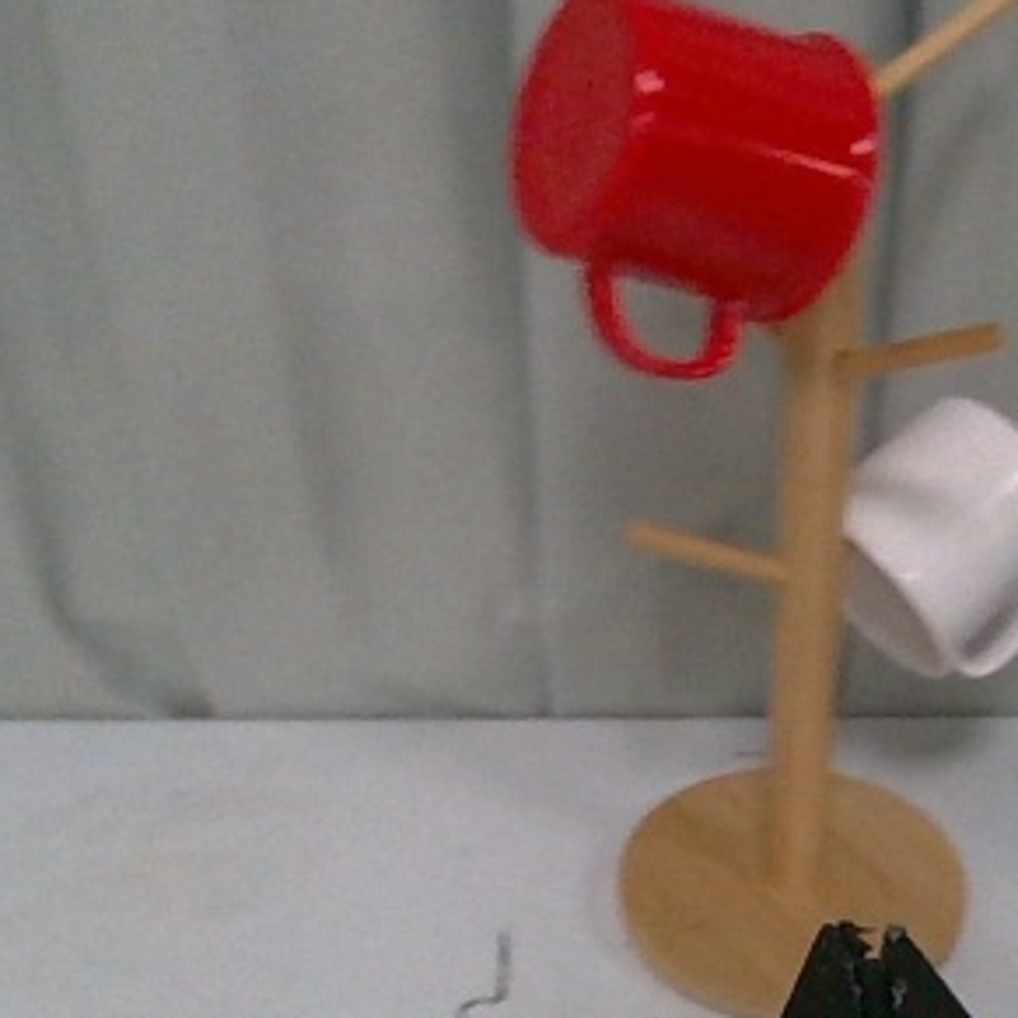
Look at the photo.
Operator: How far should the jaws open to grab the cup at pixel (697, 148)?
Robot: about 89 mm
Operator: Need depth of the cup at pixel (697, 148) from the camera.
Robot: about 321 mm
